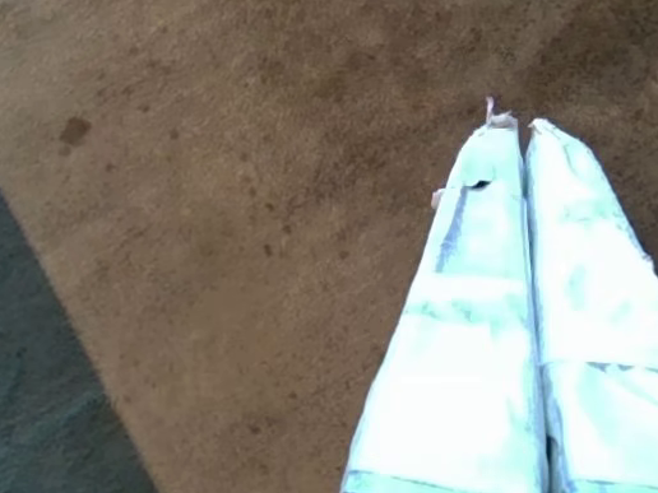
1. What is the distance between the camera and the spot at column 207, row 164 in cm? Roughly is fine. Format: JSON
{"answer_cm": 62}
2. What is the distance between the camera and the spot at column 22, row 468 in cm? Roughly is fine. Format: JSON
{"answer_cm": 64}
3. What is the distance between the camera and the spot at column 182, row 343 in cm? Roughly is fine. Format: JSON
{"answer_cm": 63}
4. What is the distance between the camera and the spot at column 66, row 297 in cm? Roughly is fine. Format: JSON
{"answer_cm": 64}
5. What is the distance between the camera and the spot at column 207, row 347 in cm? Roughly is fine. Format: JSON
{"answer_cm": 62}
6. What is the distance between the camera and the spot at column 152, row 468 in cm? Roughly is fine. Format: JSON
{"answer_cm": 63}
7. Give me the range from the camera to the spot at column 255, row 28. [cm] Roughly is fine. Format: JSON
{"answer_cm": 62}
